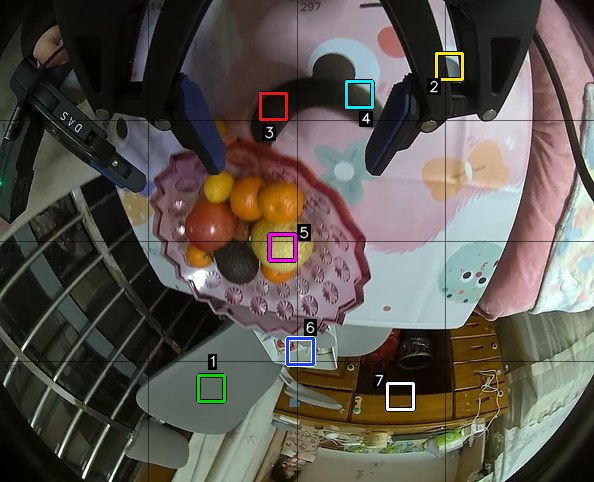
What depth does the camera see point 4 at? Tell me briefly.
Looks like 18.1 centimetres.
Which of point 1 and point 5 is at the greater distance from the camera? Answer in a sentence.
Point 1 is farther.
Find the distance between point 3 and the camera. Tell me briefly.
20.8 centimetres, roughly.
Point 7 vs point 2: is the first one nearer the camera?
no
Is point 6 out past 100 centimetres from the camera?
no
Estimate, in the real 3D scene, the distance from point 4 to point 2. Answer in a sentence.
My estimate is 9.9 centimetres.
